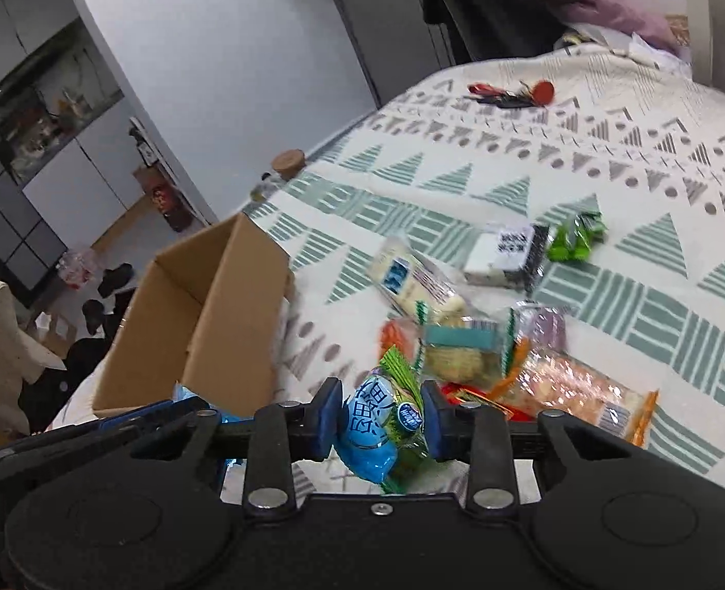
Along the camera's viewing axis, the point at (x=517, y=168) is 39.8 centimetres out.
The estimated depth of the point at (x=652, y=68) from the camera is 39.5 centimetres.
From the viewpoint of this photo, the point at (x=431, y=103) is 58.4 centimetres away.
Between the point at (x=179, y=92) and the point at (x=143, y=171), the object deeper in the scene is the point at (x=143, y=171).
The point at (x=242, y=437) is at a depth of 8.7 centimetres.
Going straight from the point at (x=242, y=437) to the point at (x=517, y=168) covers 41.3 centimetres.
Measured point to point, the point at (x=165, y=358) and the point at (x=143, y=171) are 187.1 centimetres apart.
